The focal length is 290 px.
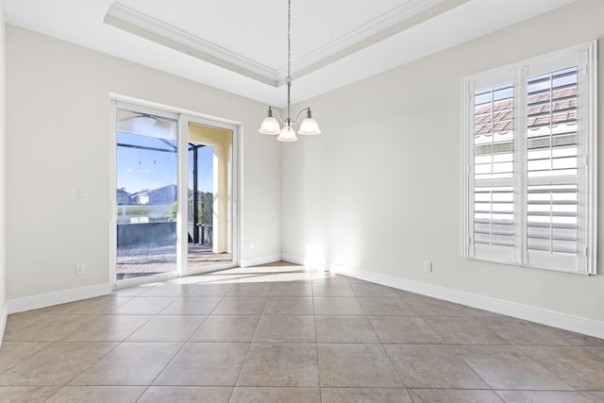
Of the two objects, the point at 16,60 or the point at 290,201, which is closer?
the point at 16,60

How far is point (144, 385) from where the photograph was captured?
182 cm

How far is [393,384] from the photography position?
6.03 feet

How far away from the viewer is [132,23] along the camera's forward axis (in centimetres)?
310

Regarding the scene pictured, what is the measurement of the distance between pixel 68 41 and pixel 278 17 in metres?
2.37

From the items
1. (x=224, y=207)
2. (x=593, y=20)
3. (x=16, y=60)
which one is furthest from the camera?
(x=224, y=207)

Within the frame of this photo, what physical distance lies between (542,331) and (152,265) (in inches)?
180

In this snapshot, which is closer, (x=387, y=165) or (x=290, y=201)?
(x=387, y=165)

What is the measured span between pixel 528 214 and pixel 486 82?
1.43 m

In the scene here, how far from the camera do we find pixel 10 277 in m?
2.91

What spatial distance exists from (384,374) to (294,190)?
3676mm

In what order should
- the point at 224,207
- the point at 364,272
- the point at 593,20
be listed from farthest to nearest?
the point at 224,207 > the point at 364,272 > the point at 593,20

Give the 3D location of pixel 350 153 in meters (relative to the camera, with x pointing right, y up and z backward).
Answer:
(0.73, 0.73, -4.38)

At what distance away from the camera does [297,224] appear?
525 cm

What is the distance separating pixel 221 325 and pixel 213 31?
127 inches

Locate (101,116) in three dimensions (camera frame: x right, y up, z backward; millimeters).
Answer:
(-2413, 1022, -3492)

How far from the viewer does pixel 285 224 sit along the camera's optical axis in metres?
5.50

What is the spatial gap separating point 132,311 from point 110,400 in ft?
4.85

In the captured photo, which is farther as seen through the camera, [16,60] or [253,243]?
[253,243]

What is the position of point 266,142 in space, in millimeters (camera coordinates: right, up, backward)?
(-651, 1093, -5336)

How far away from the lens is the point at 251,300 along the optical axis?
339 cm

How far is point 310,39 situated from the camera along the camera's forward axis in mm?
3559

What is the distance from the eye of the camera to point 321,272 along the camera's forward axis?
15.4ft
